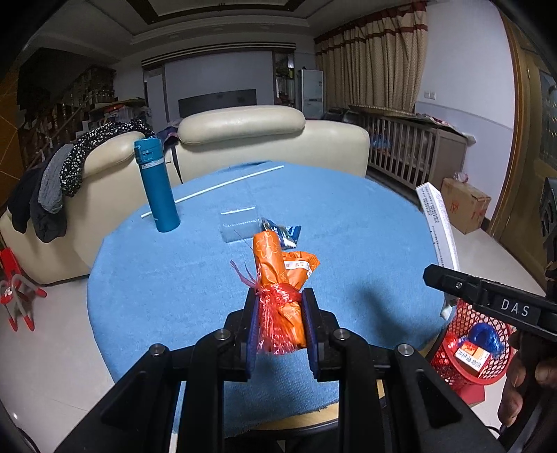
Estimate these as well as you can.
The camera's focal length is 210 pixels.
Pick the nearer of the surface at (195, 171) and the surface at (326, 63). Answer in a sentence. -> It's the surface at (195, 171).
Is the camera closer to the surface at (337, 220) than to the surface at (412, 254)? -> No.
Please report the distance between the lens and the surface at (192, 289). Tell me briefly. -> 12.6in.
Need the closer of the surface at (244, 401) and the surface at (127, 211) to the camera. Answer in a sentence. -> It looks like the surface at (244, 401) is nearer.
